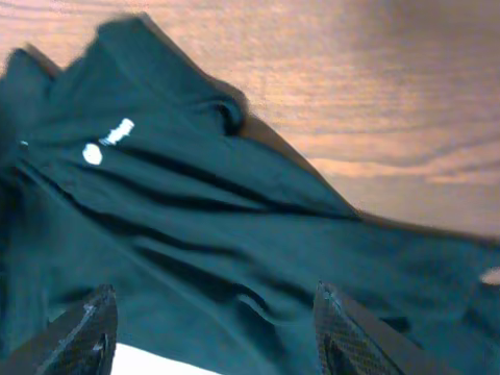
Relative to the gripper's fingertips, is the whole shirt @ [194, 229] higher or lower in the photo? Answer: higher
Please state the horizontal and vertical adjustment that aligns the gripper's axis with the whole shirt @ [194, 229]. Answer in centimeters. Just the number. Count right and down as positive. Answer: -2.3, 14.1
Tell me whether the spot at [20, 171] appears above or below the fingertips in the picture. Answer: above
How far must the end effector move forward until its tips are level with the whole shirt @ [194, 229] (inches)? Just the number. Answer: 10.6
